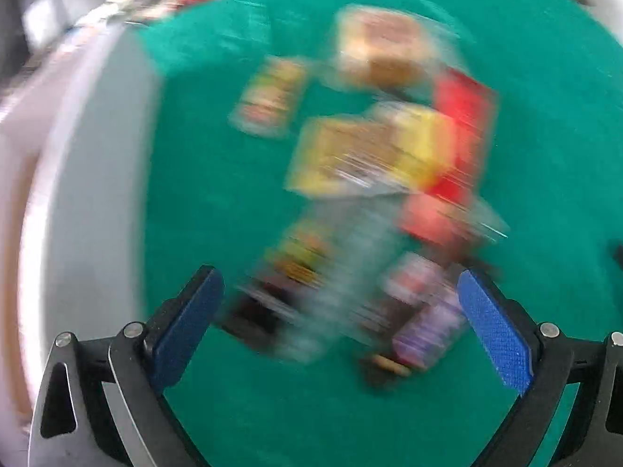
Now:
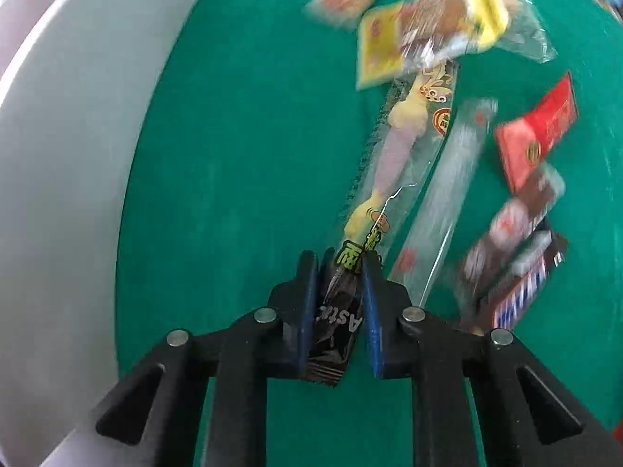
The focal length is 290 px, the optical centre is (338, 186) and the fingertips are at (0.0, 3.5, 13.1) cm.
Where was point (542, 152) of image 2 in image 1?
[465, 189]
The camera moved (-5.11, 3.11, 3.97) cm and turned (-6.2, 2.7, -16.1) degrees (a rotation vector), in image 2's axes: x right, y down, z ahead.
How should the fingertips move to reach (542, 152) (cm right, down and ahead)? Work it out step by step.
Match in image 1: (465, 189)
Lens distortion: too large to triangulate
Depth by eye ≈ 15.0 cm
Right of the camera ≈ 12.9 cm
Down from the camera ≈ -2.1 cm
From the fingertips = (right, down, depth) - fingertips = (12.9, -2.1, 15.0) - (0.0, 3.5, 13.1) = (12.9, -5.6, 1.9) cm
Is that point where the fingertips would close? no
